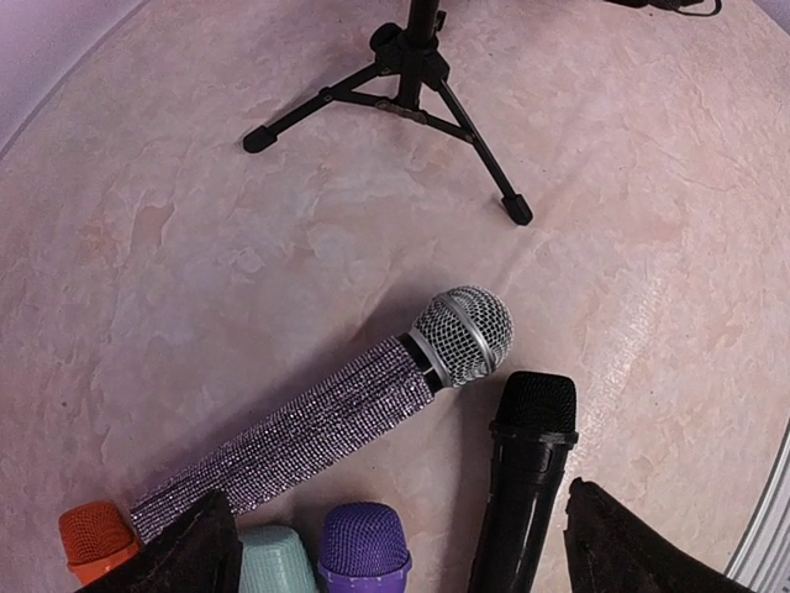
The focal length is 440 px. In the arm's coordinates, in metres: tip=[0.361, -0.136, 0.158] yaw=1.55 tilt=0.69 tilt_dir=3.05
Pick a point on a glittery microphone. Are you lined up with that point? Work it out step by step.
Glittery microphone: pixel (459, 339)
Where the gripper would land if lowered straight down: (385, 447)
Gap right in the picture ≈ 0.036 m
Gap up in the picture ≈ 0.056 m
Picture right, in the arm's axes = (cos(yaw), sin(yaw)) = (cos(1.55), sin(1.55)) = (0.021, 1.000)
Picture up, in the arm's axes = (-sin(yaw), cos(yaw)) = (-1.000, 0.021)
Move = gap right * picture right + gap up * picture up = 0.036 * (0.021, 1.000) + 0.056 * (-1.000, 0.021) = (-0.055, 0.037) m
Goal = tip + move = (0.361, -0.136) + (-0.055, 0.037) = (0.306, -0.099) m
Length of the move = sqrt((-0.055)^2 + 0.037^2) = 0.066 m
Lined up (within 0.02 m)? 0.066 >= 0.02, so no
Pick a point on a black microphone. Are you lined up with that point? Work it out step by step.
Black microphone: pixel (533, 429)
Where the gripper would land if lowered straight down: (385, 447)
Gap right in the picture ≈ 0.073 m
Gap up in the picture ≈ 0.010 m
Picture right, in the arm's axes = (cos(yaw), sin(yaw)) = (cos(1.55), sin(1.55)) = (0.021, 1.000)
Picture up, in the arm's axes = (-sin(yaw), cos(yaw)) = (-1.000, 0.021)
Move = gap right * picture right + gap up * picture up = 0.073 * (0.021, 1.000) + 0.010 * (-1.000, 0.021) = (-0.008, 0.073) m
Goal = tip + move = (0.361, -0.136) + (-0.008, 0.073) = (0.353, -0.063) m
Length of the move = sqrt((-0.008)^2 + 0.073^2) = 0.073 m
Lined up (within 0.02 m)? 0.073 >= 0.02, so no
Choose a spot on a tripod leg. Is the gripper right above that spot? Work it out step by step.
Tripod leg: pixel (262, 136)
Where the gripper would land if lowered straight down: (385, 447)
Gap right in the picture ≈ -0.078 m
Gap up in the picture ≈ 0.191 m
Picture right, in the arm's axes = (cos(yaw), sin(yaw)) = (cos(1.55), sin(1.55)) = (0.021, 1.000)
Picture up, in the arm's axes = (-sin(yaw), cos(yaw)) = (-1.000, 0.021)
Move = gap right * picture right + gap up * picture up = -0.078 * (0.021, 1.000) + 0.191 * (-1.000, 0.021) = (-0.193, -0.074) m
Goal = tip + move = (0.361, -0.136) + (-0.193, -0.074) = (0.168, -0.210) m
Length of the move = sqrt((-0.193)^2 + (-0.074)^2) = 0.207 m
Lined up (within 0.02 m)? 0.207 >= 0.02, so no
